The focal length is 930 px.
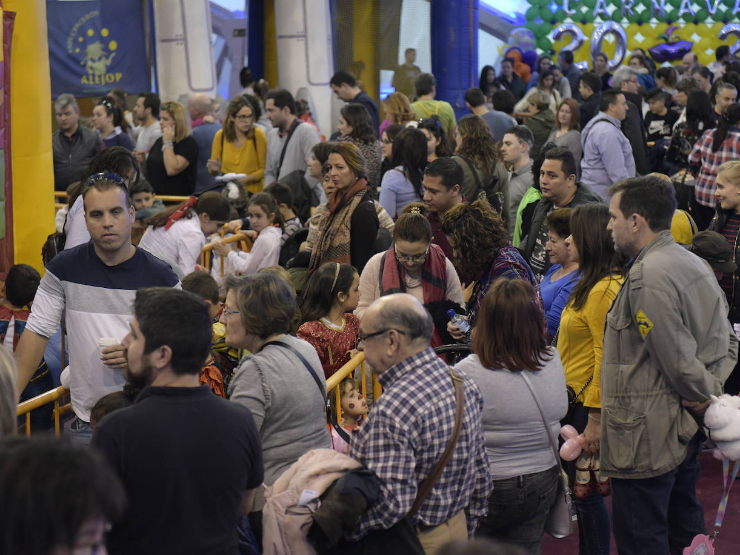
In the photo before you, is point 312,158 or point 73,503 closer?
point 73,503

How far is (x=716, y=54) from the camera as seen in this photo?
18649mm

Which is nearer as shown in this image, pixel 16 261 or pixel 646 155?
pixel 16 261

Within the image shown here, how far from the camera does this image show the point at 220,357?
475 cm

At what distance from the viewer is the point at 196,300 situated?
2618 millimetres

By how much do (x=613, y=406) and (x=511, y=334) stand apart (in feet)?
2.11

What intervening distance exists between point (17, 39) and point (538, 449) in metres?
4.85

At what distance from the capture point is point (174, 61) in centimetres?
1318

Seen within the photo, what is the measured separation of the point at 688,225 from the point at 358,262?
244 centimetres

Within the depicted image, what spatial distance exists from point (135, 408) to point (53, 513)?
2.55 ft

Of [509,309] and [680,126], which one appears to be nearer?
[509,309]

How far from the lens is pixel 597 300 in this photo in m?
4.04

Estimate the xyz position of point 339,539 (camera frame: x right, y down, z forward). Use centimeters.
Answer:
(-9, 78, 276)

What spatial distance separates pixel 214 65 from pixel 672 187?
1143 centimetres

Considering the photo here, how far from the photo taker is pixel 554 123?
1037 cm

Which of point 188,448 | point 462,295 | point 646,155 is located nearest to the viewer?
point 188,448

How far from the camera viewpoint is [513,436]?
10.9 feet

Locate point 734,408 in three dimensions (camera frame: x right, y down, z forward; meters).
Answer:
(1.40, 0.50, 3.58)

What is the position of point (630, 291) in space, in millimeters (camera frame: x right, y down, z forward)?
(990, 54, 3541)

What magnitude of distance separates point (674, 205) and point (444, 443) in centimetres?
153

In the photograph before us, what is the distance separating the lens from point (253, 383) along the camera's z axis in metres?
3.09

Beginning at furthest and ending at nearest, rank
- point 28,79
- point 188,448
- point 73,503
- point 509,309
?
point 28,79
point 509,309
point 188,448
point 73,503

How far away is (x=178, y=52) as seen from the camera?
43.2 feet
